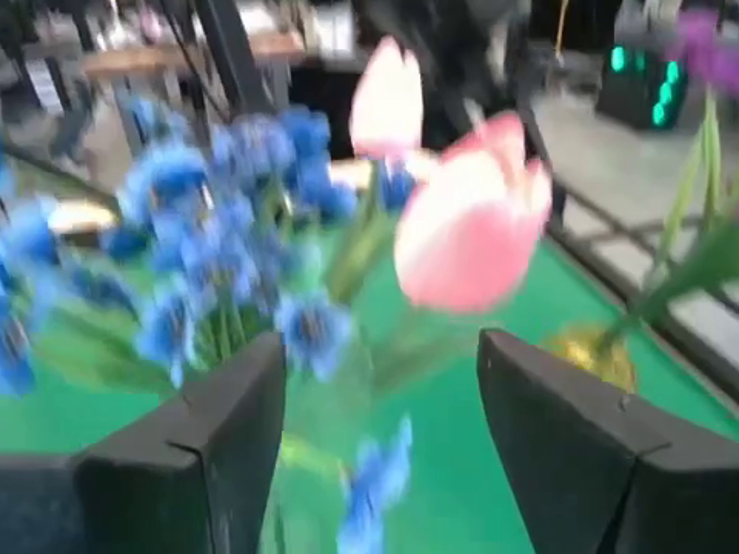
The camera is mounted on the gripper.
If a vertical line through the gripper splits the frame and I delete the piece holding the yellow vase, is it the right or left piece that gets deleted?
right
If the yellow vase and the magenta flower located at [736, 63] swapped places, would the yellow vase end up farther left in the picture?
no
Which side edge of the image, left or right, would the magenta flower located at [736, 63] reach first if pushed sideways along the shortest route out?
right
